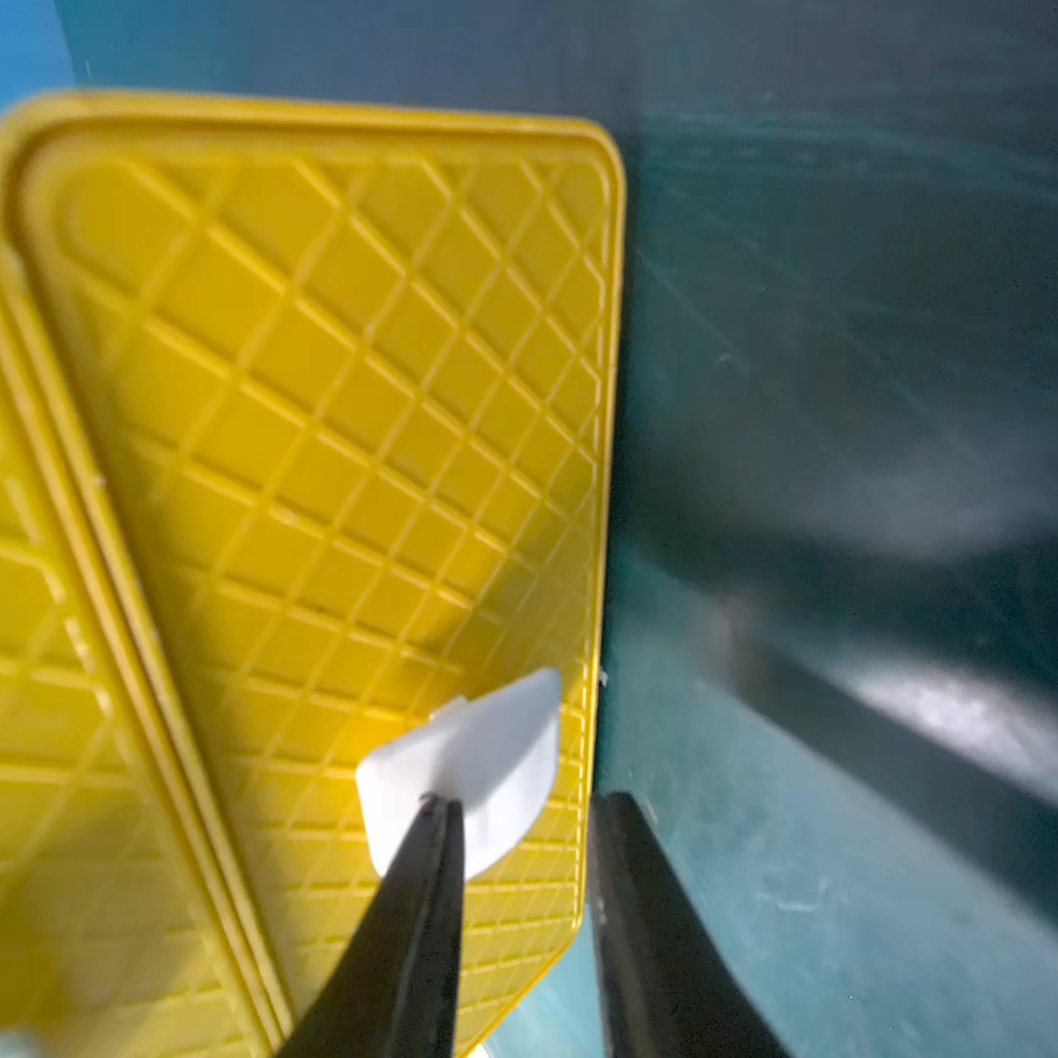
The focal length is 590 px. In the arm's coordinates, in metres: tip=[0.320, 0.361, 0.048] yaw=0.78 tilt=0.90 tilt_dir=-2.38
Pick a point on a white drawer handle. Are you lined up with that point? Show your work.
White drawer handle: at (477, 750)
Spot straight below the gripper: (685, 731)
Gap right in the picture ~ -0.011 m
Gap up in the picture ~ 0.015 m (as if seen from straight overhead; perspective puts the point's pixel below the landing spot)
Picture right, in the arm's axes = (cos(yaw), sin(yaw)) = (cos(0.78), sin(0.78)) = (0.711, 0.703)
Picture up, in the arm's axes = (-sin(yaw), cos(yaw)) = (-0.703, 0.711)
Move = gap right * picture right + gap up * picture up = -0.011 * (0.711, 0.703) + 0.015 * (-0.703, 0.711) = (-0.018, 0.003) m
Target = tip + move = (0.320, 0.361) + (-0.018, 0.003) = (0.302, 0.364) m
Distance to move = sqrt((-0.018)**2 + 0.003**2) = 0.018 m
Lined up (within 0.02 m)? 0.018 < 0.02, so yes
